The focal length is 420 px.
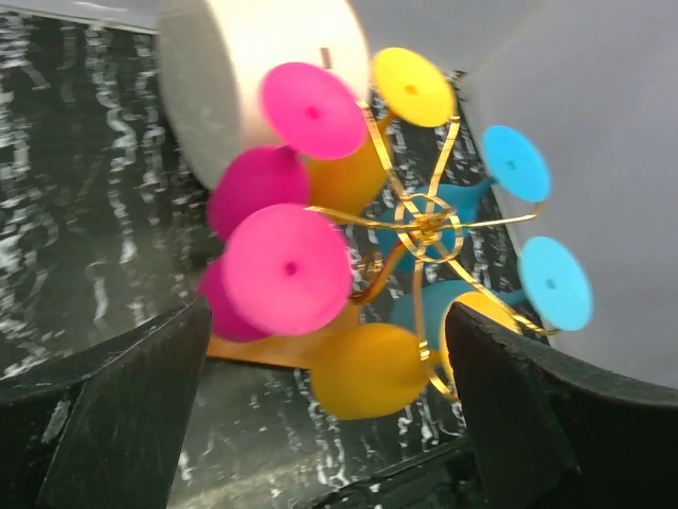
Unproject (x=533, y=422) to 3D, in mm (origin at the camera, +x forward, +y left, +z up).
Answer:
(84, -41, -34)

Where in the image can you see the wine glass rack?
(430, 225)

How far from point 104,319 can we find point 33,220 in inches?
5.67

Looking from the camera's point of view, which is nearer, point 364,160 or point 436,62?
point 364,160

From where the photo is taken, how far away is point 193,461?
0.47 meters

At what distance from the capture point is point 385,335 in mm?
326

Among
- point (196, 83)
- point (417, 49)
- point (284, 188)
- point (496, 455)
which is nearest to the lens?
point (496, 455)

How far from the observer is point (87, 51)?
22.88 inches

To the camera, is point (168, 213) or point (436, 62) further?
point (436, 62)

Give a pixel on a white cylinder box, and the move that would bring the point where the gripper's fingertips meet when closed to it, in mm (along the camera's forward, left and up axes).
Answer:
(233, 74), offset (239, 90, 191)

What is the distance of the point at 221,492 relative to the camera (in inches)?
18.57

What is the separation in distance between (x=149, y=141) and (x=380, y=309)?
16.46 inches

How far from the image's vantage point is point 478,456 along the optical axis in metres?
0.12

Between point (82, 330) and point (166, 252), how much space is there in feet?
0.44

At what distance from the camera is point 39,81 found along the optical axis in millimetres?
537

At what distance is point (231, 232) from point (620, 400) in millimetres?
336

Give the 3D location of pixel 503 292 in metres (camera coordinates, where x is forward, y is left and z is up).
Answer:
(0.792, -0.330, -0.066)

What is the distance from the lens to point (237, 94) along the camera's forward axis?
39.5 cm

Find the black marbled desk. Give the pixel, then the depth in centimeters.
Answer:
[74,191], 51.1 centimeters

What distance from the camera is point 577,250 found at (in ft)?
2.58
